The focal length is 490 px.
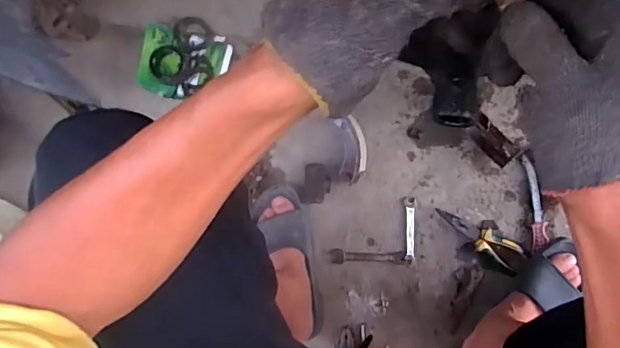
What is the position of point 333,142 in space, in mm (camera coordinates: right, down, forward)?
(48, -53, 880)

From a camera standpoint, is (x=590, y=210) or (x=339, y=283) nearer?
(x=590, y=210)

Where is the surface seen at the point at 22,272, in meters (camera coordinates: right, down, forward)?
(-0.173, 0.064, 0.344)

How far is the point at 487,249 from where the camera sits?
805 mm

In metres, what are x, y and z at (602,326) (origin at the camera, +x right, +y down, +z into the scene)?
(0.205, 0.106, 0.304)

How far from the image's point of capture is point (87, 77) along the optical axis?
1.01m

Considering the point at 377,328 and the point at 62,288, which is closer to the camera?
the point at 62,288

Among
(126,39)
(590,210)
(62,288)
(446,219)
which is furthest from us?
(126,39)

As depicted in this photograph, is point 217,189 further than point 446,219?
No

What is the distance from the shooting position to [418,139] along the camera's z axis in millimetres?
861

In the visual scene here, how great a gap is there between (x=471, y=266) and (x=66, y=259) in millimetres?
647

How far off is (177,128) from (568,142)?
22.6 centimetres

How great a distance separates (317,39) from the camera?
0.910 feet

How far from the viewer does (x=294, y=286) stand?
0.78m

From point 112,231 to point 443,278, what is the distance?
631mm

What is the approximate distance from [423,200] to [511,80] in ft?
1.85

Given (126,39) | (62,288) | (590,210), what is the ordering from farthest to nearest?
(126,39)
(62,288)
(590,210)

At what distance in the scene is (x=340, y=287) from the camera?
0.88 m

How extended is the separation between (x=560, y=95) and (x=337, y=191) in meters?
0.64

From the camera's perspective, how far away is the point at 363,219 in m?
0.88

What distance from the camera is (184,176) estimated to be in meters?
0.33

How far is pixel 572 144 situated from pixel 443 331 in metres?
0.64

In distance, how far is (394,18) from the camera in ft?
0.89
